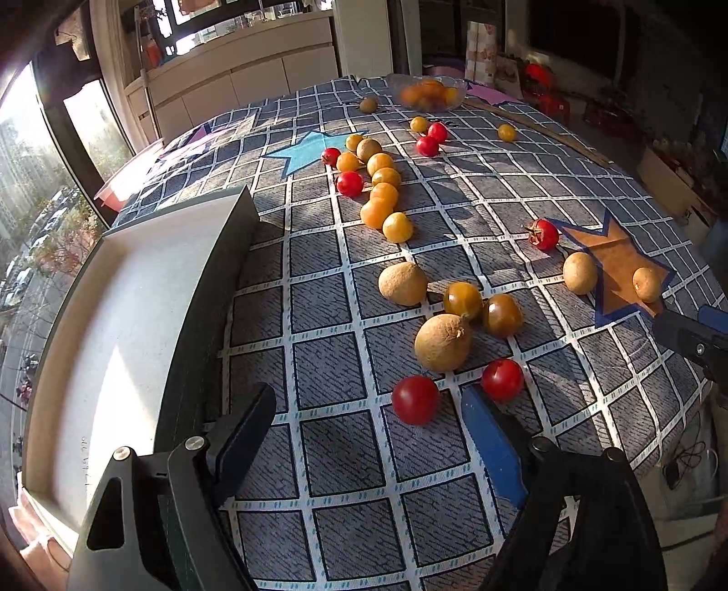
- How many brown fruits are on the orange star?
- Two
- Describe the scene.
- Small red, orange and brown round fruits are scattered on a dark checked cloth decorated with colored stars. An open tray with a pale inside sits on the left, and gripper fingers reach in from the bottom. Sunlight comes through windows on the left, and the room behind is darker on the right.
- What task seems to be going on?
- A gripper seems to be picking up or sorting small fruits spread over a table.
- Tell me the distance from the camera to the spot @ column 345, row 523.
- The camera is 9.5 cm from the spot @ column 345, row 523.
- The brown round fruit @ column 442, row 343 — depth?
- 11.5 cm.
